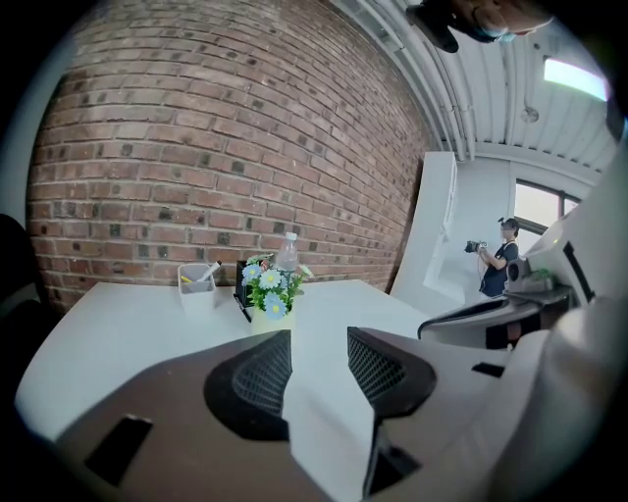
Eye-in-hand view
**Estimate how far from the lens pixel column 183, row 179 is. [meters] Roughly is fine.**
0.32 metres, roughly.

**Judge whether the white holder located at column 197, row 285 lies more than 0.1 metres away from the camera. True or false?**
true

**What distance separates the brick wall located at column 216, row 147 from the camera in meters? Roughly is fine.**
0.34 metres from the camera.

